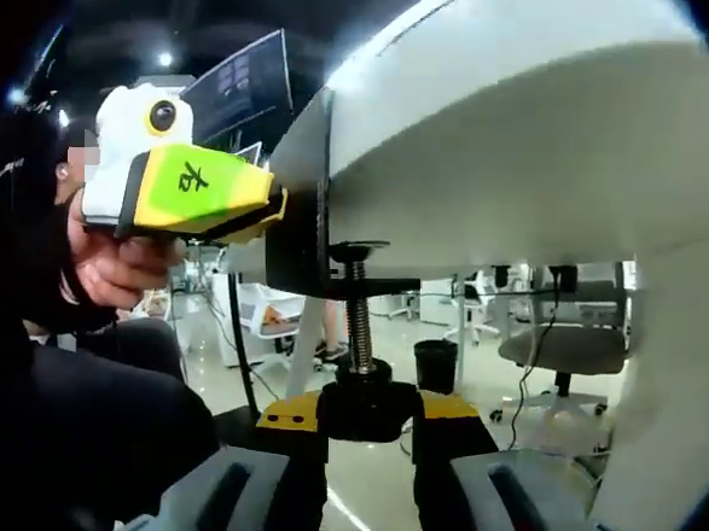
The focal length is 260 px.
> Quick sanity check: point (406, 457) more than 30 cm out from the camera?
Yep
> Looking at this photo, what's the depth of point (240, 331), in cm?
It's roughly 90.7 cm from the lens.
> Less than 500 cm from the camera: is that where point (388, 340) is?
Yep
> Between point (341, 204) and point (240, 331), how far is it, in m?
I'd say 0.990 m.
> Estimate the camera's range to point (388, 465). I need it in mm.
731 mm or so.
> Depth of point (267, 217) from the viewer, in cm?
Around 6.9 cm.
